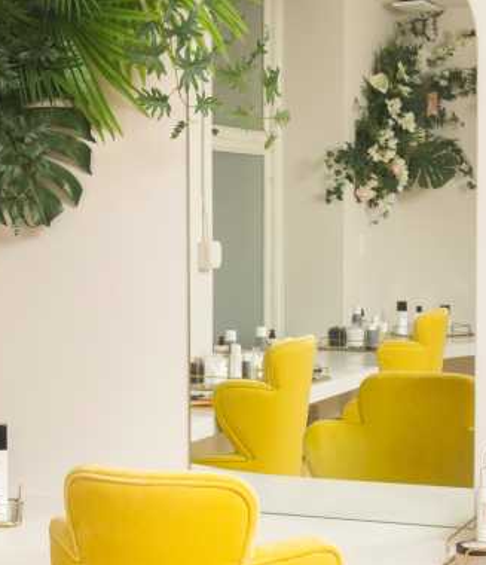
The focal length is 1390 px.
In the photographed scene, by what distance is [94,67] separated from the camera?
10.0ft

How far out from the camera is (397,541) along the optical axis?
280 centimetres

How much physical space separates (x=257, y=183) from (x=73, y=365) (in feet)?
2.09

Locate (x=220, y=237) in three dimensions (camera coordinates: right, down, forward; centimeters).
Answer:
(-5, -10, 312)

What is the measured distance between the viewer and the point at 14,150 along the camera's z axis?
10.1 feet

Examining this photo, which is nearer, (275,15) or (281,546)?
(281,546)

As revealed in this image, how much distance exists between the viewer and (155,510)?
2.13 m

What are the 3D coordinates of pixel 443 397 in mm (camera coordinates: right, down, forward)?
(422, 242, 2924)

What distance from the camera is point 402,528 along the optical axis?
293cm

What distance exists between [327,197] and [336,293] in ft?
0.70

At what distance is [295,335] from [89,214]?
0.59 metres

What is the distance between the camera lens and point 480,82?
2.85 m

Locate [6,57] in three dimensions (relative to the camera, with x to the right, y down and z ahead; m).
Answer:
(-0.51, -0.49, 2.99)

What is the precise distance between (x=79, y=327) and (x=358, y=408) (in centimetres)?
72

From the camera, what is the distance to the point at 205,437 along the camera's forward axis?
3162mm

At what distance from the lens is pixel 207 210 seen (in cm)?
314

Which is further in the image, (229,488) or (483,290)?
(483,290)

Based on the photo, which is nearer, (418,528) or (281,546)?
(281,546)

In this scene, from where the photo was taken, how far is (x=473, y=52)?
287 centimetres

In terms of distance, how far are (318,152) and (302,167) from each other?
0.05 metres

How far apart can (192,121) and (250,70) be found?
7.1 inches
